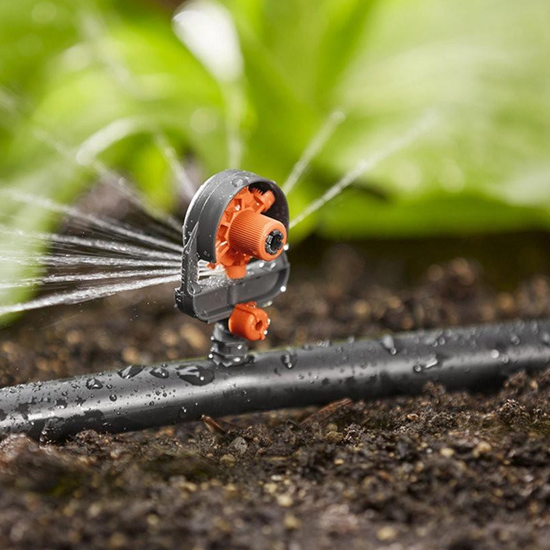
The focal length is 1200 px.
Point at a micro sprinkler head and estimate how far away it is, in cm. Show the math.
Position in the image: (243, 255)
Endpoints: (226, 363), (242, 171)
Span in the image = √((242 - 226)² + (363 - 171)²) = 193 px
Actual span ≈ 5.7 cm
Depth = focal length × actual span / span in the image = 1200 × 5.7 / 193 = 35.4 cm
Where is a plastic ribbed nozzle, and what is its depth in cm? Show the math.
Position in the image: (257, 235)
Endpoints: (231, 226), (284, 244)
Span in the image = √((284 - 231)² + (244 - 226)²) = 56 px
Actual span ≈ 1.6 cm
Depth = focal length × actual span / span in the image = 1200 × 1.6 / 56 = 34.3 cm
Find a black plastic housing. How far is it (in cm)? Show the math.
Position in the image: (203, 248)
Endpoints: (216, 320), (238, 171)
Span in the image = √((238 - 216)² + (320 - 171)²) = 151 px
Actual span ≈ 4.4 cm
Depth = focal length × actual span / span in the image = 1200 × 4.4 / 151 = 35.0 cm
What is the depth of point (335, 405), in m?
0.387
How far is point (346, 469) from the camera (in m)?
0.348
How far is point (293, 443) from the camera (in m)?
0.364
